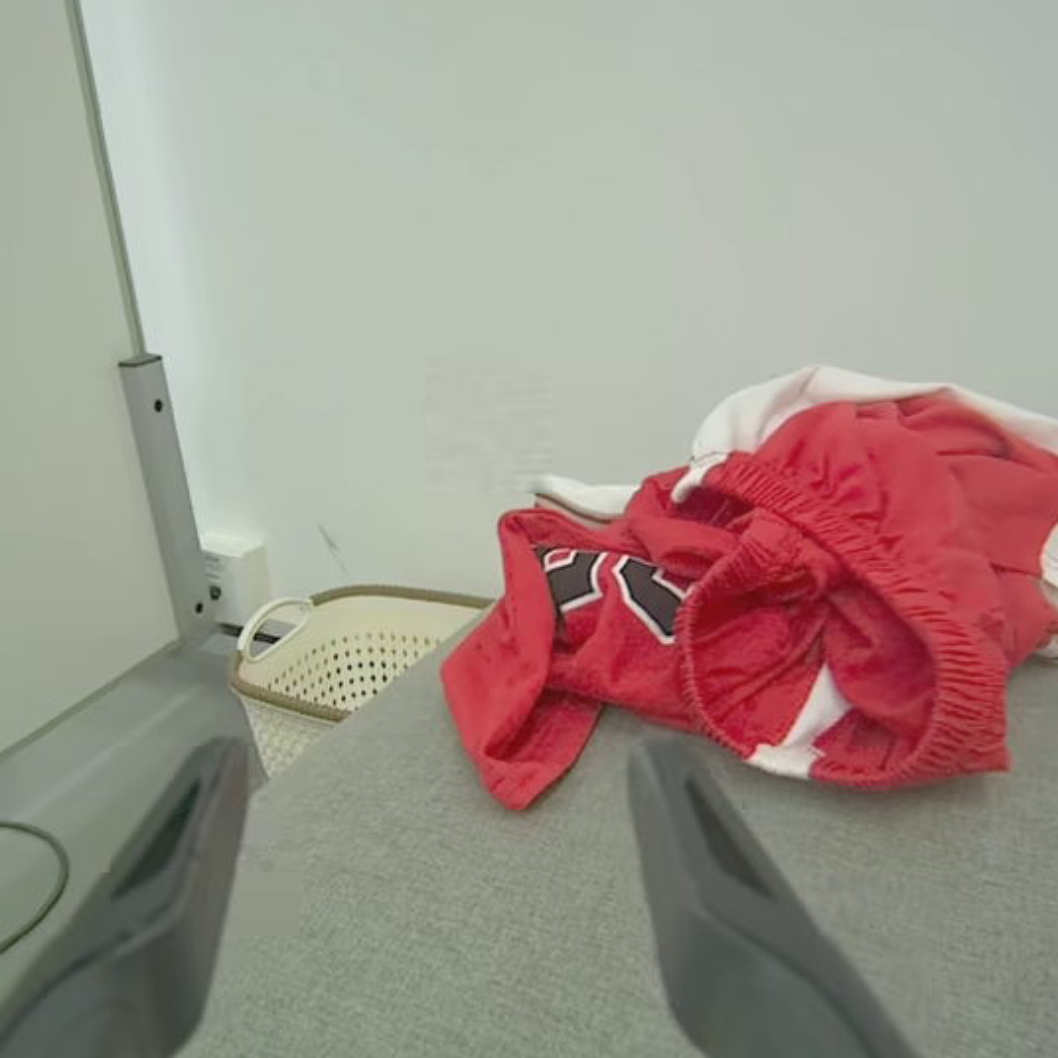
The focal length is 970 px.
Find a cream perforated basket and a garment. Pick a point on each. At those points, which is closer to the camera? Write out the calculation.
Cream perforated basket: at (370, 632), depth ≈ 93.1 cm
Garment: at (808, 606), depth ≈ 32.0 cm
Comparison: 32.0 < 93.1
Answer: garment
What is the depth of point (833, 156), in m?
0.61
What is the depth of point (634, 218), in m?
0.69
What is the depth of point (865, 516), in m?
0.32
